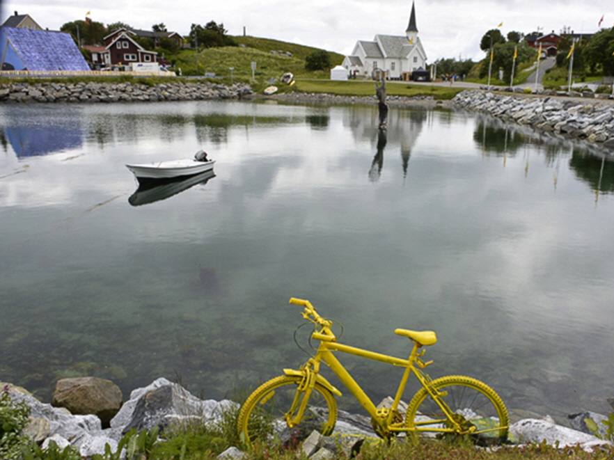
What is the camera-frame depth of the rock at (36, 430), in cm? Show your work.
Opposite edges: (29, 417), (50, 433)
True size across the view ≈ 27.7 cm
Apparent size = √((50 − 29)² + (433 − 417)²) = 26 px
Focal length ≈ 490 px
Depth = focal length × true size ÷ apparent size = 490 × 27.7 ÷ 26 = 522.0 cm
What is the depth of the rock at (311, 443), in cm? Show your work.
Opposite edges: (320, 433), (303, 453)
True size across the view ≈ 26.3 cm
Apparent size = √((320 − 303)² + (453 − 433)²) = 26 px
Depth = focal length × true size ÷ apparent size = 490 × 26.3 ÷ 26 = 495.7 cm
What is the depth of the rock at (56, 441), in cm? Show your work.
Opposite edges: (41, 443), (70, 443)
True size across the view ≈ 30.0 cm
Apparent size = 70 − 41 = 29 px
Depth = focal length × true size ÷ apparent size = 490 × 30.0 ÷ 29 = 506.9 cm
